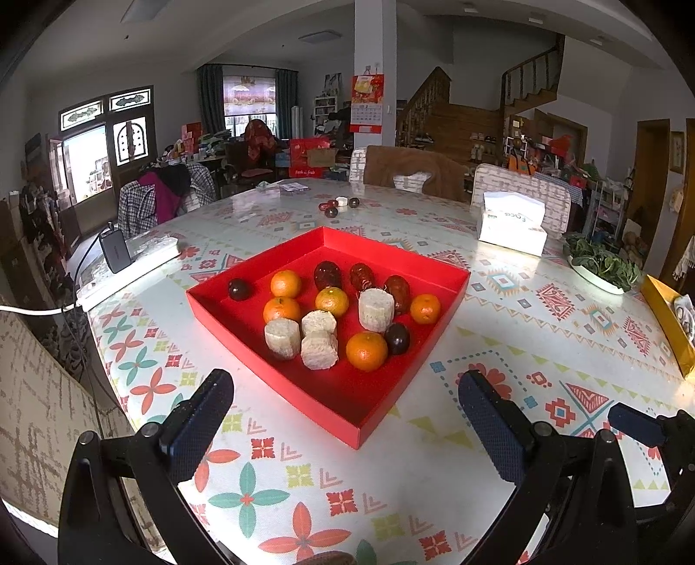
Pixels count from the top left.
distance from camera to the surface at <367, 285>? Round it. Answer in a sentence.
From the viewpoint of this photo, the surface at <367, 285> is 30 centimetres away.
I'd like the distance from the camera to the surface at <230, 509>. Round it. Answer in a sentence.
Looking through the camera, the surface at <230, 509> is about 12 centimetres away.
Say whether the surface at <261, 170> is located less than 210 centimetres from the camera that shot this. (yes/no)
No
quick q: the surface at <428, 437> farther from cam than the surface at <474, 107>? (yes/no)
No
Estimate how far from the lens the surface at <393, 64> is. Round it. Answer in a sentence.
From the lens, the surface at <393, 64> is about 198 centimetres away.
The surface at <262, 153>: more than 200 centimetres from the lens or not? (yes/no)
Yes
